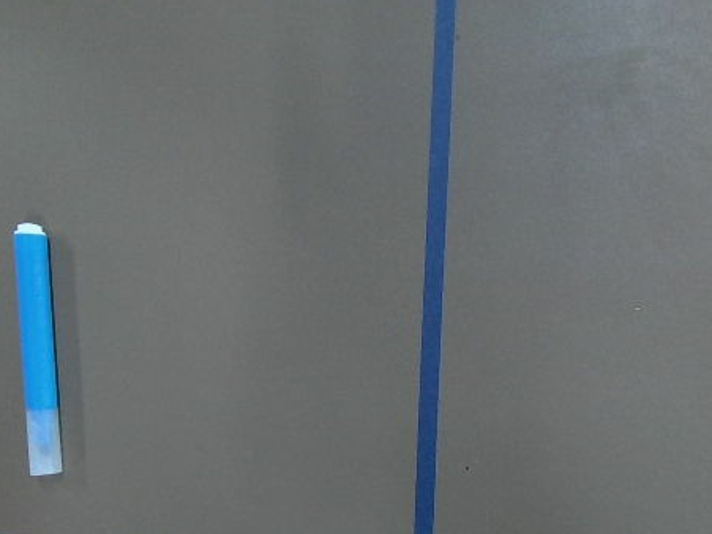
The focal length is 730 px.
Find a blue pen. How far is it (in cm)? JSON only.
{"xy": [29, 239], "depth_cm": 38.3}
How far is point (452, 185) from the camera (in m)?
0.36
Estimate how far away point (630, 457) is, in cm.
35.7
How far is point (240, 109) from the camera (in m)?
0.38
